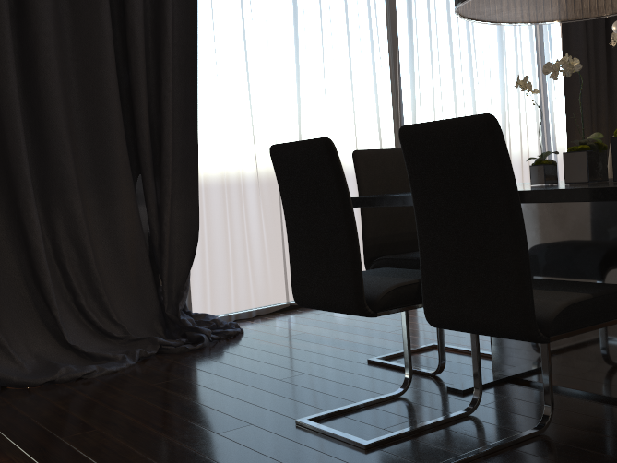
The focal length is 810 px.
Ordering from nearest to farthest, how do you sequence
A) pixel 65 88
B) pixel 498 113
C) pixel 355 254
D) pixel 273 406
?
pixel 355 254 < pixel 273 406 < pixel 65 88 < pixel 498 113

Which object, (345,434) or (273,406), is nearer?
(345,434)

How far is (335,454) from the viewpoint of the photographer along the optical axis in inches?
99.1

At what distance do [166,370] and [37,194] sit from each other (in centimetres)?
113

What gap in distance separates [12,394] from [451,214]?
2463 millimetres

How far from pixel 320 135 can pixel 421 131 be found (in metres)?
3.48

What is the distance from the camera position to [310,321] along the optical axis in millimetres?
4944

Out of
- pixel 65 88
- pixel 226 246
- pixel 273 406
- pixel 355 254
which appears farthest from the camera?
pixel 226 246

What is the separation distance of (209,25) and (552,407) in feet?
11.0

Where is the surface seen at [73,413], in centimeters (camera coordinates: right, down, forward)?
(-90, 70, 332)

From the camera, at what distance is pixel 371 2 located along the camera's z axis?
5.83 m

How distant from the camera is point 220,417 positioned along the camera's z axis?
10.0 feet

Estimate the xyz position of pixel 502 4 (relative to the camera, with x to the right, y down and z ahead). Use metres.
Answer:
(0.69, -0.81, 2.80)

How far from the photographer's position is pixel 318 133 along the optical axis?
18.2ft

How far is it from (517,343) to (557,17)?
1.30 m

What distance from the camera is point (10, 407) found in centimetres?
352

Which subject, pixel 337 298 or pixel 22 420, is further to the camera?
pixel 22 420

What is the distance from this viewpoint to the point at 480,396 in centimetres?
279

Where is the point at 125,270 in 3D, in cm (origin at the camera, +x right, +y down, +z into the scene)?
(-97, 21, 456)

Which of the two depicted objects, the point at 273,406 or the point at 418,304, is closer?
the point at 418,304

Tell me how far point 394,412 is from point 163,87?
251cm

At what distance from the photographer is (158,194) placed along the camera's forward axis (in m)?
4.75

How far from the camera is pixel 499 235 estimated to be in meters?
1.95
